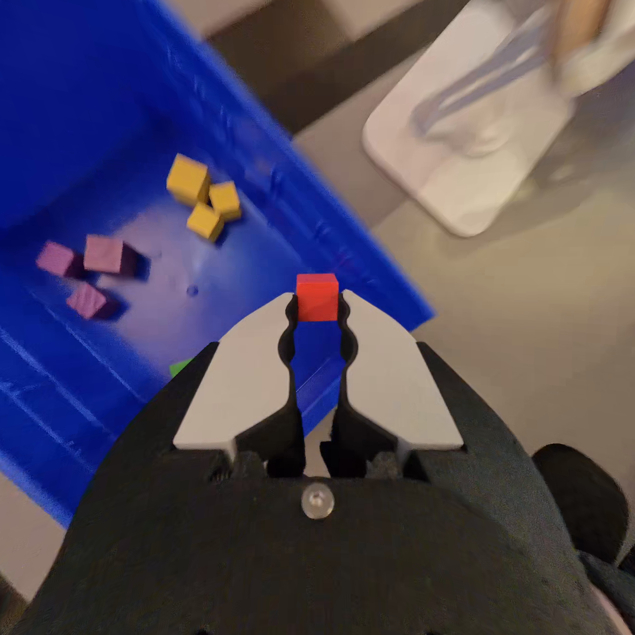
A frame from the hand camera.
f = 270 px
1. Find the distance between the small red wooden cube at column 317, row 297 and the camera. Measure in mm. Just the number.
130
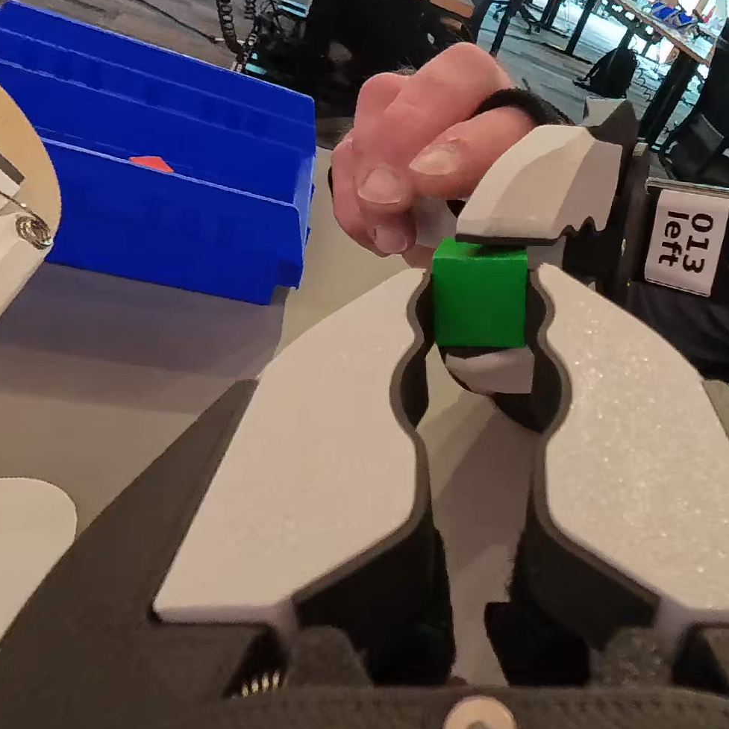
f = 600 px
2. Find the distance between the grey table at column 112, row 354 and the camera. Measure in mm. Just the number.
430
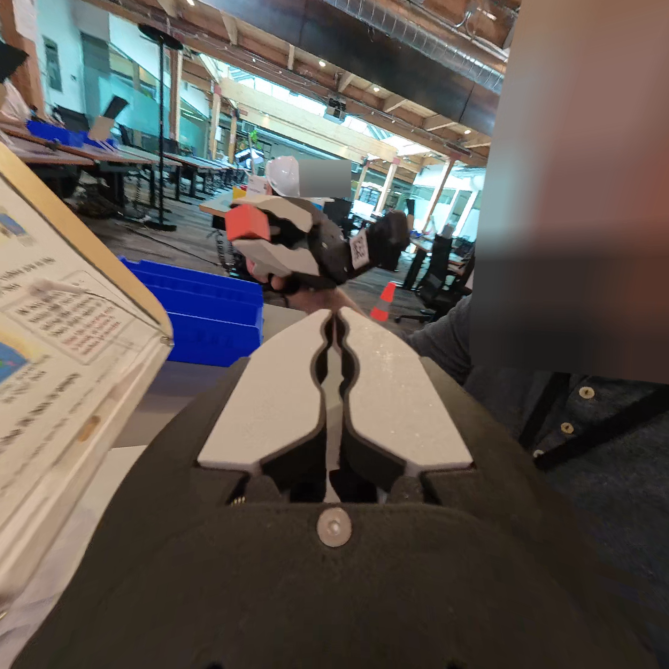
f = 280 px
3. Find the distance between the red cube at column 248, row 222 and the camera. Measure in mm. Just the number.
229
